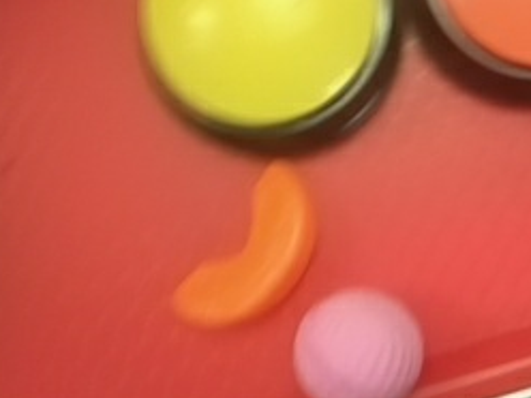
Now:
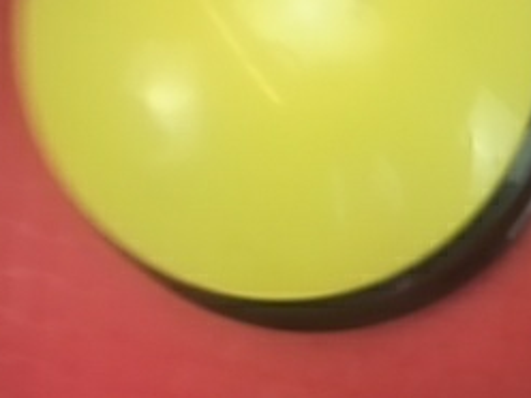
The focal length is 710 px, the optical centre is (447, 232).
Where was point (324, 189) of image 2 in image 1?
[258, 76]
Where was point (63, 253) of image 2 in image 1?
[109, 79]
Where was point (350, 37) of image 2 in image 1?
[288, 15]
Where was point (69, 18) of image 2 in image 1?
out of view
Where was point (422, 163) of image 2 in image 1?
[304, 78]
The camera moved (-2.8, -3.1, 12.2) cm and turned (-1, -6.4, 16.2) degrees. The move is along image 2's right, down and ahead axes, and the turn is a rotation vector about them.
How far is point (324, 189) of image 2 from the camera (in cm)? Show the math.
Match in image 1: (258, 76)
Lens distortion: small
Corrected for the turn = (258, 76) rotated by (1, 6.4, -16.2) degrees = (303, 114)
Shift in y = 114 - 189 = -75 px
Pixels from centre = 114 - 232 = -118 px
Depth = (focal length * move down - pixels from centre * move ahead) / shift = (710 * (-3.1) - (-118) * 12.2) / (-75) = (-2201 - (-1439.6)) / (-75) = -761.4 / (-75) = 10.2 cm
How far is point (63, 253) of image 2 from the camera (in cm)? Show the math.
Match in image 1: (109, 79)
Lens distortion: too large to triangulate
Depth ~ 13.1 cm
